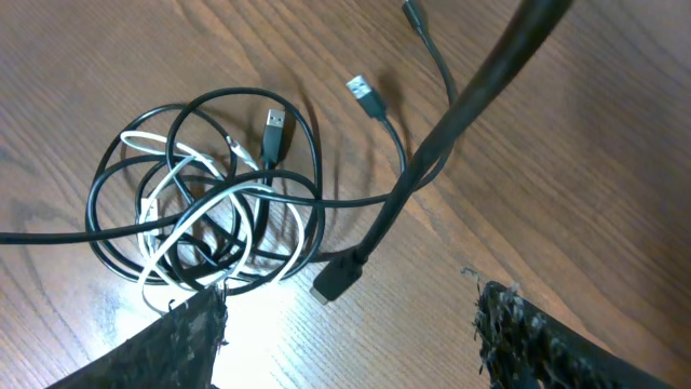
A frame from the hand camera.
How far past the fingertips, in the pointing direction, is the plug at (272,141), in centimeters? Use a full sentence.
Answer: Ignoring sideways offset, the plug at (272,141) is ahead of the fingertips along the gripper's pointing direction by 18.9 cm.
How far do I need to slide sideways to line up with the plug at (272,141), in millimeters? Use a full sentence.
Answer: The side-to-side move that centers the gripper on the plug at (272,141) is 55 mm to the left.
